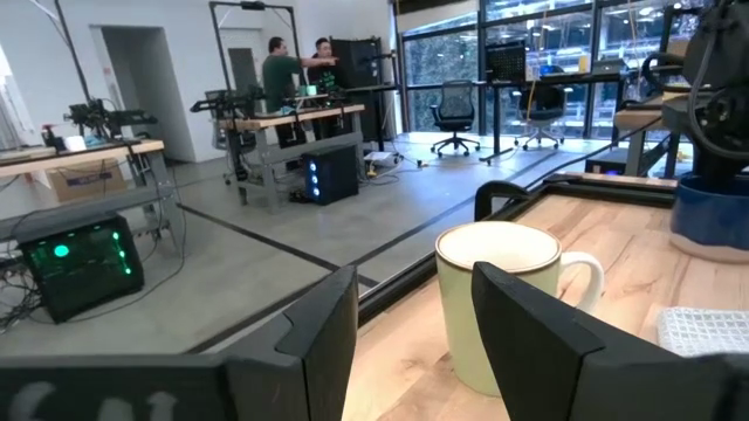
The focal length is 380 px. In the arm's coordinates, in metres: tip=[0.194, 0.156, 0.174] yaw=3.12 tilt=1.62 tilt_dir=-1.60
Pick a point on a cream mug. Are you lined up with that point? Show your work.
Cream mug: at (521, 249)
Where the gripper would land, going straight down: below the image
Gap right in the image ≈ 0.091 m
Gap up in the image ≈ 0.163 m
Image right, in the arm's axes = (cos(yaw), sin(yaw)) = (cos(3.12), sin(3.12)) = (-1.000, 0.022)
Image up, in the arm's axes = (-sin(yaw), cos(yaw)) = (-0.022, -1.000)
Move = gap right * image right + gap up * image up = 0.091 * (-1.000, 0.022) + 0.163 * (-0.022, -1.000) = (-0.095, -0.161) m
Target = tip + move = (0.194, 0.156) + (-0.095, -0.161) = (0.099, -0.005) m
Length of the move = sqrt((-0.095)^2 + (-0.161)^2) = 0.187 m
Lined up (within 0.02 m)? 0.187 >= 0.02, so no
